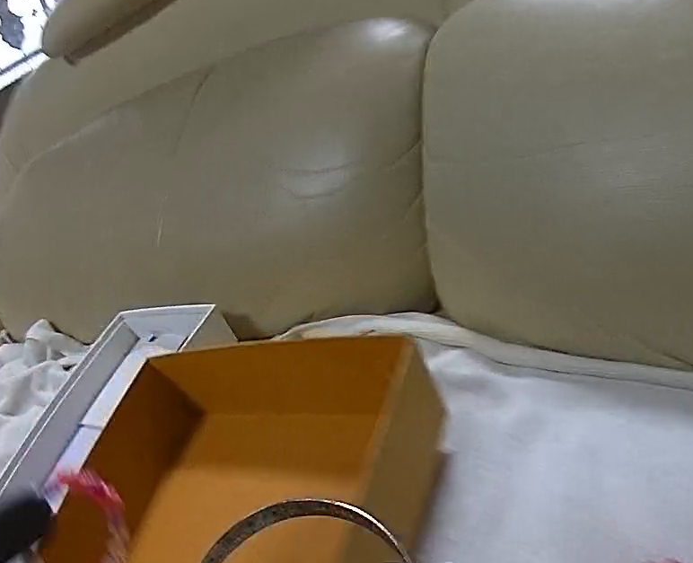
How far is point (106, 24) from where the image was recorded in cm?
65.7

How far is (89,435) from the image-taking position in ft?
1.412

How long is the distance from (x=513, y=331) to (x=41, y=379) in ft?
1.602

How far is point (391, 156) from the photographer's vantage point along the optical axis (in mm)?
406

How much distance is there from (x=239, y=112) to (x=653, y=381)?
396 mm

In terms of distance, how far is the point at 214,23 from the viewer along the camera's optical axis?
0.570 m

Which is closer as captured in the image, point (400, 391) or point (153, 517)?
point (400, 391)

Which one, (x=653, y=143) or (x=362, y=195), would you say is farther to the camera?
(x=362, y=195)

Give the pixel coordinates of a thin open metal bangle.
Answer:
[268,521]

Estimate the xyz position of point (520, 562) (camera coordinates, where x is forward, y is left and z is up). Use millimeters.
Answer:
(214, -77, -123)

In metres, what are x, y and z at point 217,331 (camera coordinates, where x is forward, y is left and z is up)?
(0.430, 0.102, -0.037)

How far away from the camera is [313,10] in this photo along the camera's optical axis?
19.86 inches

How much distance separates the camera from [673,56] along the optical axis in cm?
26.3

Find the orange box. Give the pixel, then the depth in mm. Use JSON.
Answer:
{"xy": [304, 386], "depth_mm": 319}

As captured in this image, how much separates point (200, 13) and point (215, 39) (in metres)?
0.051

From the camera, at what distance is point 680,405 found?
0.255m

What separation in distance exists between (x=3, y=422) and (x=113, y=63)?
1.563 feet

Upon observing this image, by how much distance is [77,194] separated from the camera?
2.000 ft

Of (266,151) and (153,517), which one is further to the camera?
(266,151)
